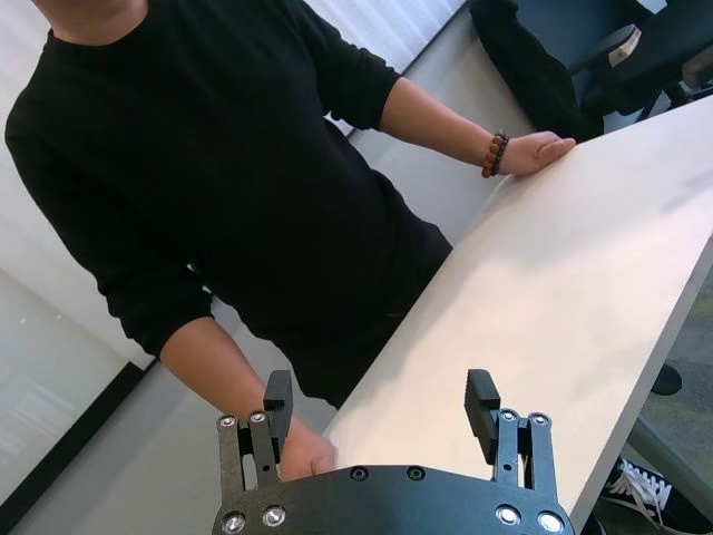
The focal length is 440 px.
### Does pixel (363, 113) appear closer to the camera than pixel (567, 348) in this picture?
Nope.

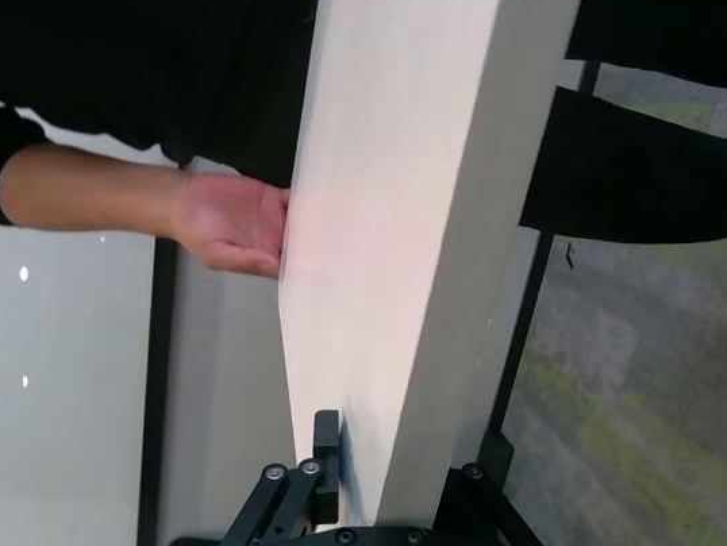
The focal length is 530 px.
### Does pixel (500, 399) appear closer to the camera than pixel (165, 69) in this picture?
Nope.

